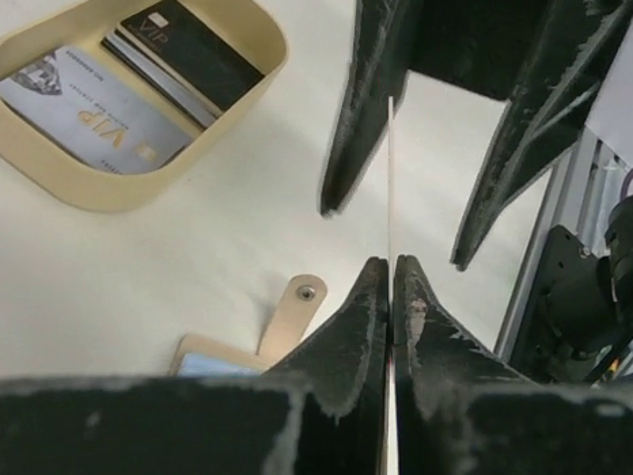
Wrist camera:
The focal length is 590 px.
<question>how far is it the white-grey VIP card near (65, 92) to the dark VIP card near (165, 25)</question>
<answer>Approx. 9.5 centimetres.</answer>
